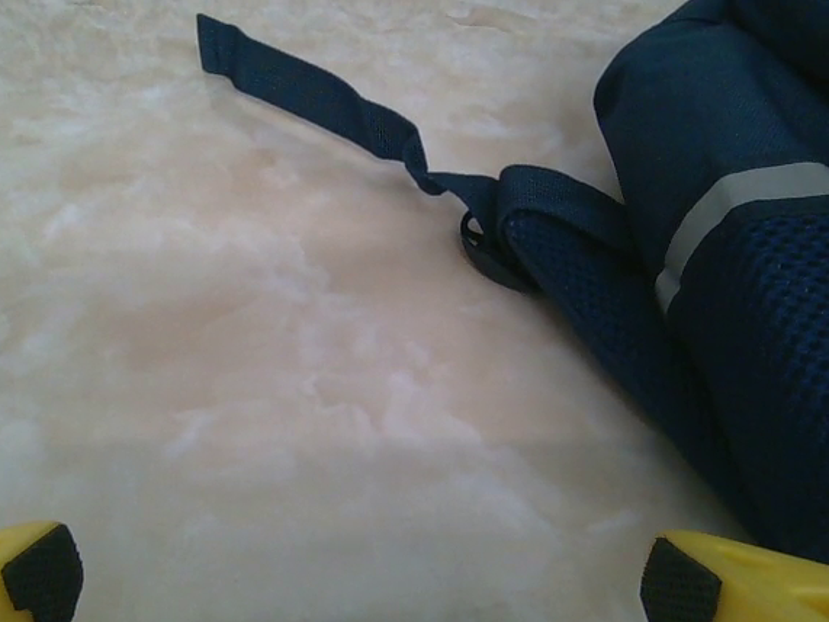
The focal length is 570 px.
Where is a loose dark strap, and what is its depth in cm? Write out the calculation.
Position in the image: (323, 103)
Opposite edges: (311, 121), (335, 76)
Size in the image = sqrt((335 - 311)**2 + (121 - 76)**2) = 51 px
Physical size ~ 2.2 cm
Distance from the camera = focal length * physical size / size in the image = 570 * 2.2 / 51 = 24.6 cm
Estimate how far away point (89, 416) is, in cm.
16.5
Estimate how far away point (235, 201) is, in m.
0.221
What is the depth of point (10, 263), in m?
0.199
